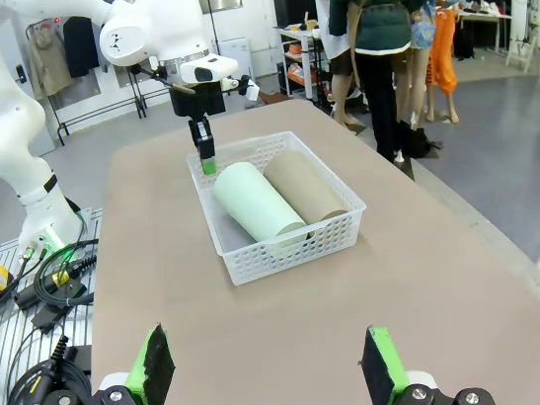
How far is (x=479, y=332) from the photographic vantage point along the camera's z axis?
362 millimetres

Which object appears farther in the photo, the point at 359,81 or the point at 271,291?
the point at 359,81

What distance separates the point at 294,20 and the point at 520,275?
10.775 feet

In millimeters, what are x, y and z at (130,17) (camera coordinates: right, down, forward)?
(-212, -289, 474)

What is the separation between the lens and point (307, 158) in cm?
61.3

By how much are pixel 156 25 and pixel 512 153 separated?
8.346 ft

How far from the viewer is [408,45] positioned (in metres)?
1.709

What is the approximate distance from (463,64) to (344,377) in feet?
15.146

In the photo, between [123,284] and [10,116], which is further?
[10,116]

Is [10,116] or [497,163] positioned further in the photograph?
[497,163]

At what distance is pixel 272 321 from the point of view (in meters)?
0.428

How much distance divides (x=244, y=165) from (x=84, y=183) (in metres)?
2.525

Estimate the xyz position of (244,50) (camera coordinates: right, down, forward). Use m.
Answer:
(-0.269, -1.622, 3.594)

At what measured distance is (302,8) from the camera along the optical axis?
348.3cm

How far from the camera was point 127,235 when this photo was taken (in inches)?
24.06

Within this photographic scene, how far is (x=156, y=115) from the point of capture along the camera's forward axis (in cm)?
357.3

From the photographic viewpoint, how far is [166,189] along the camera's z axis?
721mm

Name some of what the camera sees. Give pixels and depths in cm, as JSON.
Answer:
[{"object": "desk", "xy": [244, 325], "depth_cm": 42.9}]
